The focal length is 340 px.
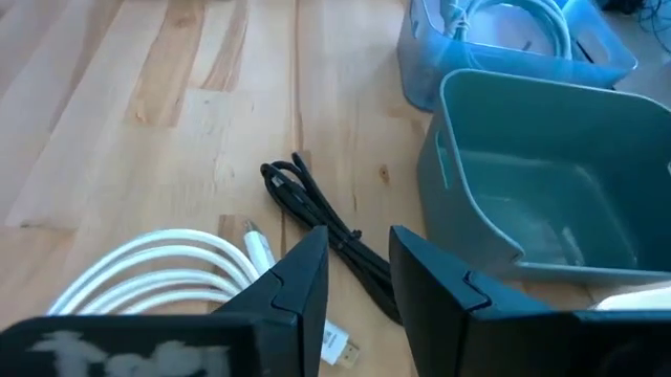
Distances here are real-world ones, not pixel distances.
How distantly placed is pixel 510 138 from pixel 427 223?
0.402 feet

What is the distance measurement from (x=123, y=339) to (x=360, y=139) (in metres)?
0.280

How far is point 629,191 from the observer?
0.979ft

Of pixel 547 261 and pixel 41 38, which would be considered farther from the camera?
pixel 41 38

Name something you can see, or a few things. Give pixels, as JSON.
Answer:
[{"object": "black HDMI cable", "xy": [314, 214]}]

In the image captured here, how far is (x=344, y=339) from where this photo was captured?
0.653 ft

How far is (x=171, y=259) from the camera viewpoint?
214mm

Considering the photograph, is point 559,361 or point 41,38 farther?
point 41,38

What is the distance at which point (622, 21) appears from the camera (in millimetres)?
2490

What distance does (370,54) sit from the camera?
0.381 m

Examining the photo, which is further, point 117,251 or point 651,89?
point 651,89

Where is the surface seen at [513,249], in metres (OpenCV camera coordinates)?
(0.093, 0.033, 0.178)

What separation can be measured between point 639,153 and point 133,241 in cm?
40.0

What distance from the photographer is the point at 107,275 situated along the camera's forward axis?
19.7cm

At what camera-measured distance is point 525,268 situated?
0.203 m

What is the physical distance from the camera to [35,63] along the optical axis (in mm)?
292

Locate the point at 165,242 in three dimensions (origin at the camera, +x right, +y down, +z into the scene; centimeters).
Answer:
(-10.8, 3.6, 21.8)

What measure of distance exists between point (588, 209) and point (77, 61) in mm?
475
